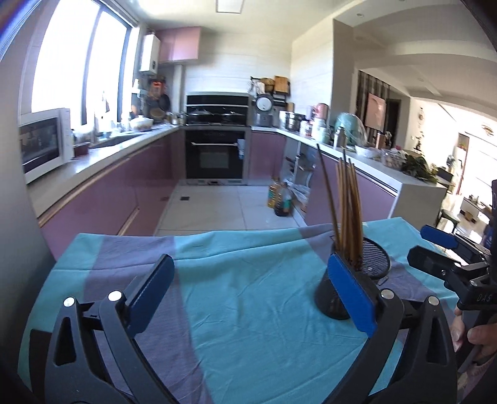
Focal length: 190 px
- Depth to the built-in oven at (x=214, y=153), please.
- 235.4 cm or so.
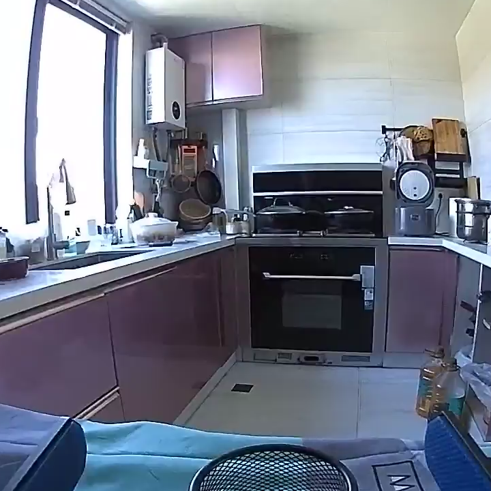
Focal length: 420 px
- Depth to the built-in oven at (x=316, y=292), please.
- 248.6 cm or so.
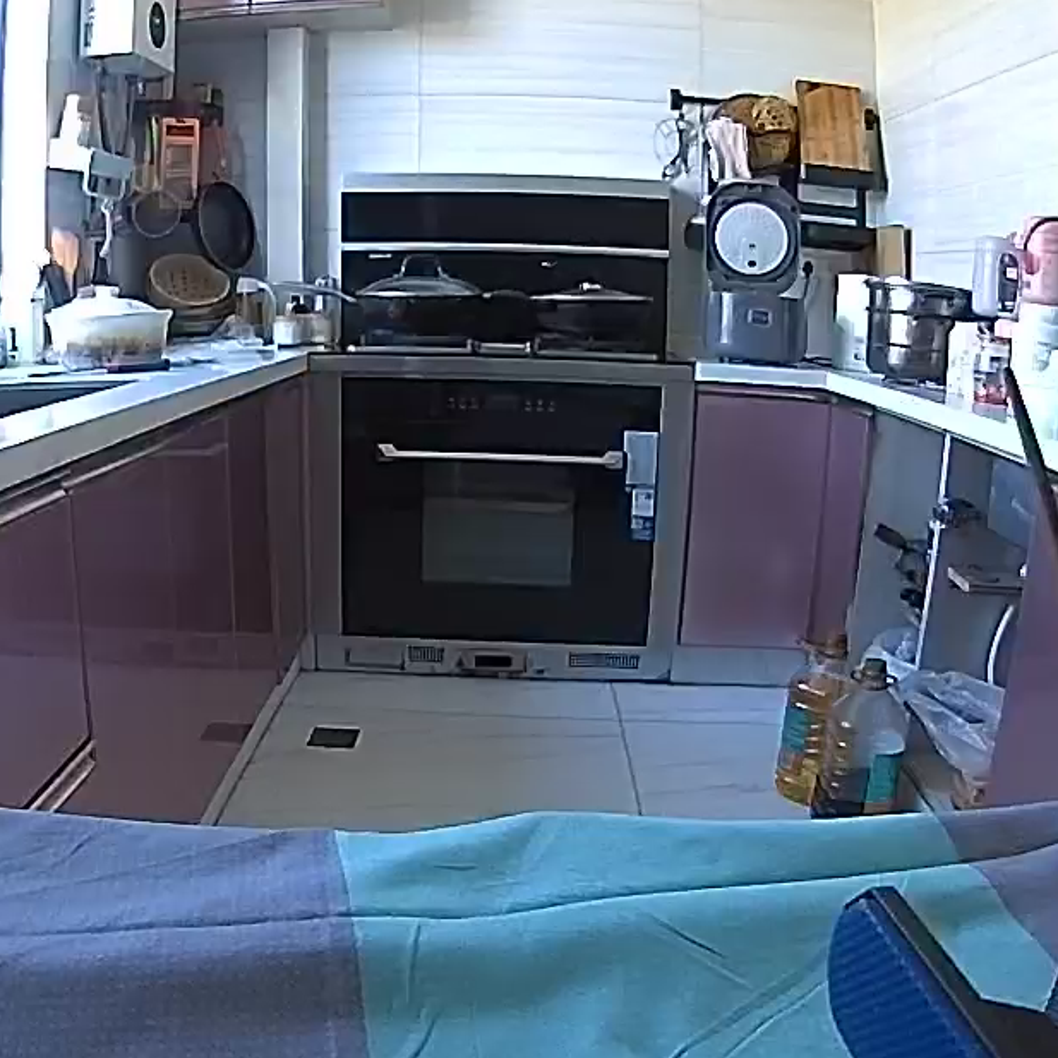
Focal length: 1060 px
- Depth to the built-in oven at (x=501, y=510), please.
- 251.8 cm or so.
